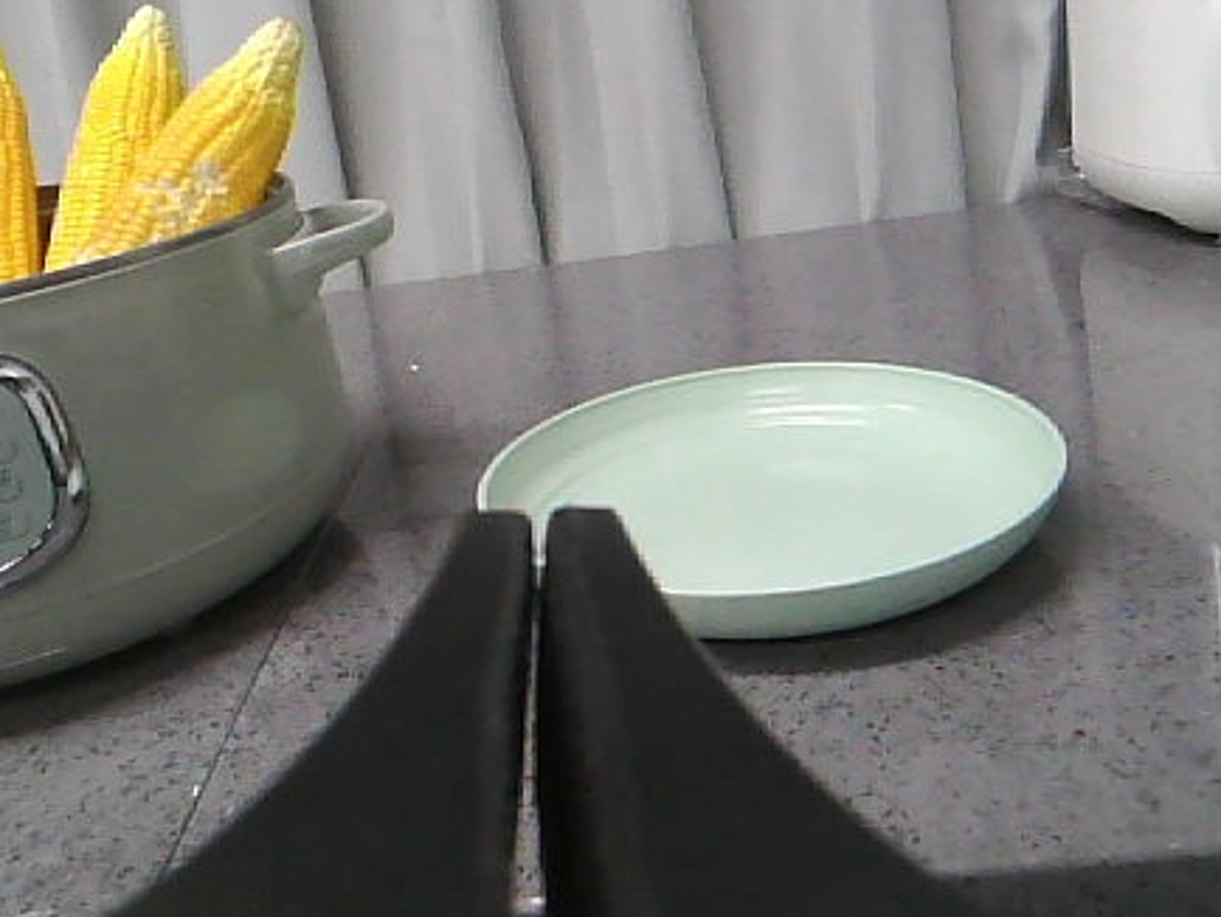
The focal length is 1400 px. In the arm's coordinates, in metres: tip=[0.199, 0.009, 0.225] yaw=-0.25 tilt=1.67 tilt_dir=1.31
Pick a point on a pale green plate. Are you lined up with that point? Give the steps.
Pale green plate: pixel (780, 485)
Spot straight below the gripper: below the picture
Offset right in the picture ~ 0.075 m
Offset up in the picture ~ 0.363 m
Picture right, in the arm's axes = (cos(yaw), sin(yaw)) = (cos(-0.25), sin(-0.25)) = (0.969, -0.247)
Picture up, in the arm's axes = (-sin(yaw), cos(yaw)) = (0.247, 0.969)
Move = offset right * picture right + offset up * picture up = 0.075 * (0.969, -0.247) + 0.363 * (0.247, 0.969) = (0.162, 0.333) m
Target = tip + move = (0.199, 0.009) + (0.162, 0.333) = (0.361, 0.342) m
Distance to move = sqrt(0.162**2 + 0.333**2) = 0.370 m
Lined up (within 0.02 m)? 0.370 >= 0.02, so no
